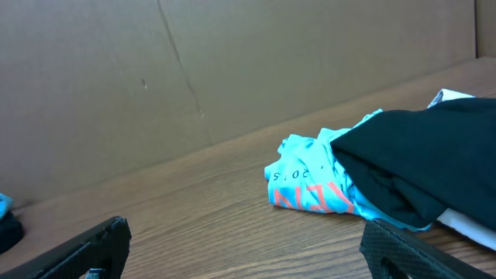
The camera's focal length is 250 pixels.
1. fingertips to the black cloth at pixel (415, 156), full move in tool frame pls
Right 17.5 cm; down 5.3 cm; forward 15.7 cm
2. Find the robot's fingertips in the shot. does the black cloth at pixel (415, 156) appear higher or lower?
Higher
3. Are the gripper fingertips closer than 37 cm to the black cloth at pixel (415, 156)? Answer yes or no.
Yes
